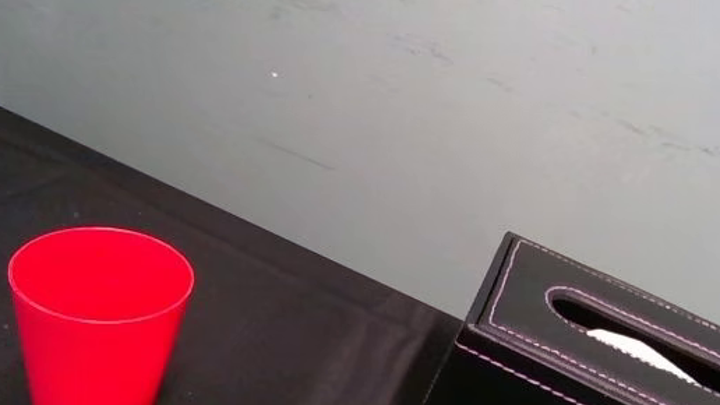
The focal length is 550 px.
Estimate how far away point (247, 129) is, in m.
0.734
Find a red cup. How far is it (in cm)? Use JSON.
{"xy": [102, 292], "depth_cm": 24.6}
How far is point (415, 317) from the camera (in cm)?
40.1
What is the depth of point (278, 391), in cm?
29.7
